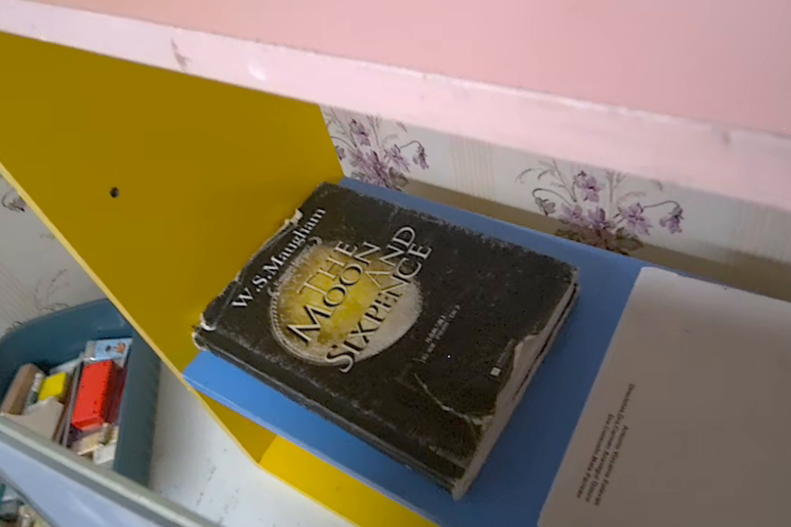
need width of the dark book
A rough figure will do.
146 mm.
